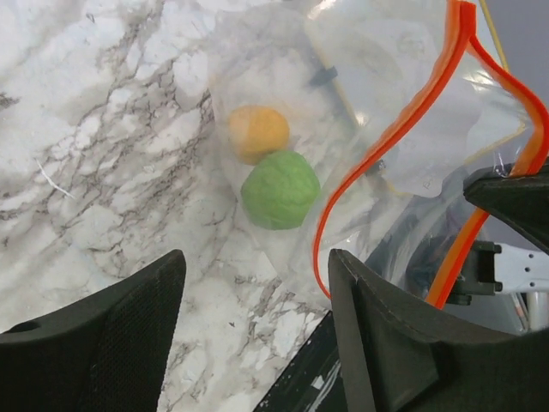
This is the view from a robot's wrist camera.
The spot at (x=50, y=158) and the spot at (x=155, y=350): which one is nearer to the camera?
spot at (x=155, y=350)

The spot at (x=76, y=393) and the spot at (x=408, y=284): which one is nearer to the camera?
spot at (x=76, y=393)

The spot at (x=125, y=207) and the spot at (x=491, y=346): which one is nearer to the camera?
spot at (x=491, y=346)

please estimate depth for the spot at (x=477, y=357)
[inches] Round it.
2

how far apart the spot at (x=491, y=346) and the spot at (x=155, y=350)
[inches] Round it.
4

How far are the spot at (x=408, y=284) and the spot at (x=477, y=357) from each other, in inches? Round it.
20

